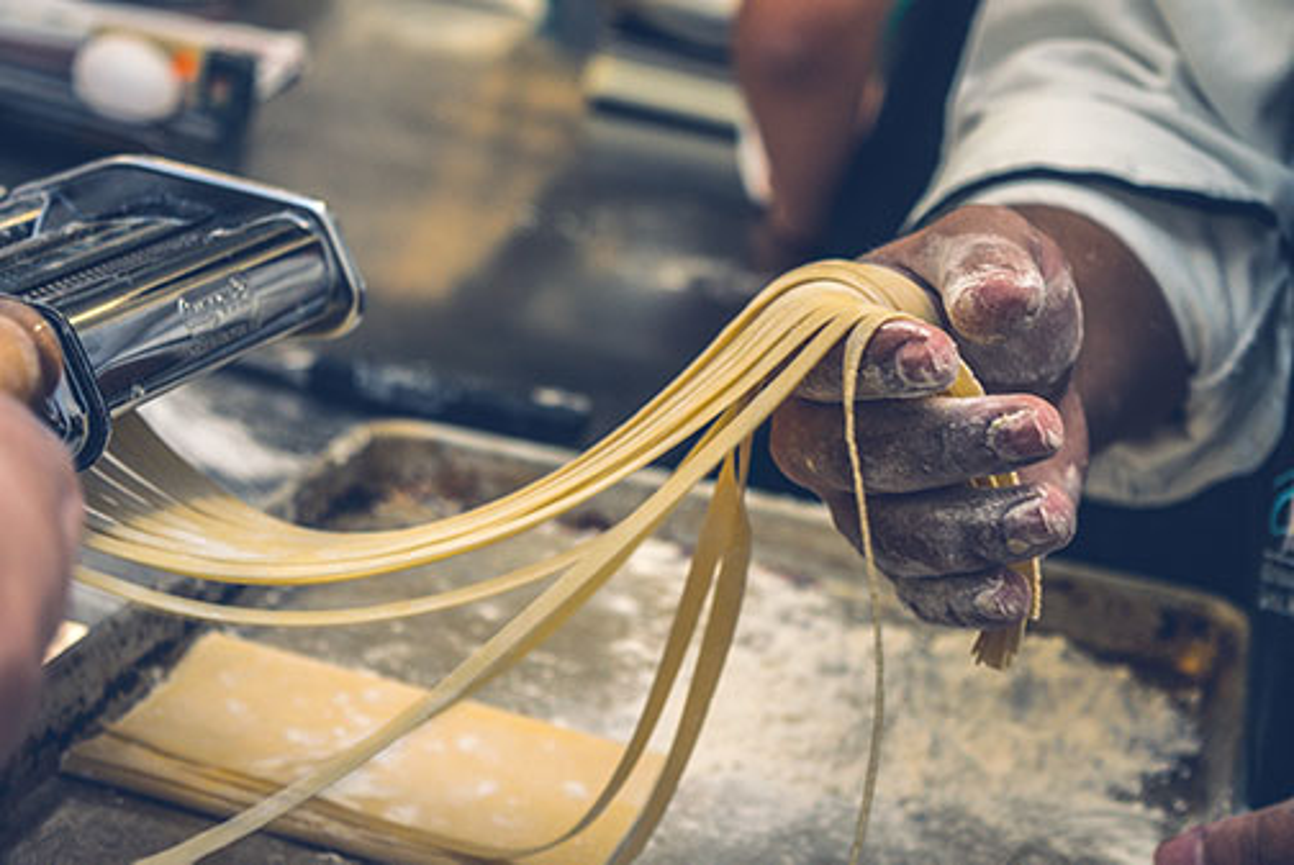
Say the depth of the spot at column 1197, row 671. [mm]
716
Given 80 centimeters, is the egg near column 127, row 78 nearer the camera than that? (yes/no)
No
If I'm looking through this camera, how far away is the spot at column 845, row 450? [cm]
54.5
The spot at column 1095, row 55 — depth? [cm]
74.5
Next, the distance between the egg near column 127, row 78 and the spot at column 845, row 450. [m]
0.556
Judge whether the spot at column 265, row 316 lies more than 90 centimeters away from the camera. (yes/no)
No
